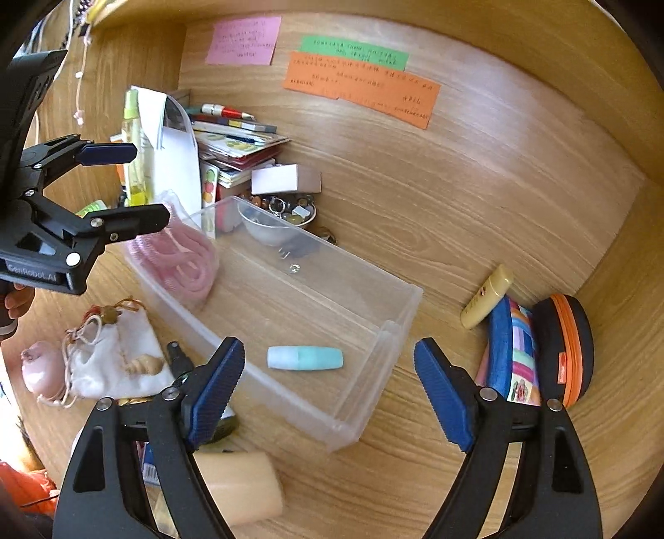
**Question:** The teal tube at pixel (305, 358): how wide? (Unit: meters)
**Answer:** About 0.025 meters.

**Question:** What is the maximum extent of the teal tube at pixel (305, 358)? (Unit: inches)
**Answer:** Approximately 2.9 inches.

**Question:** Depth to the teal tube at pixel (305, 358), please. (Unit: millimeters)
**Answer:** Looks like 231 millimeters.

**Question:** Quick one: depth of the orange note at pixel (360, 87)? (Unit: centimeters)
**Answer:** Roughly 25.6 centimeters from the viewpoint.

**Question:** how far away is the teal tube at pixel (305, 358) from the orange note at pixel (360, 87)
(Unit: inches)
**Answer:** 12.6 inches

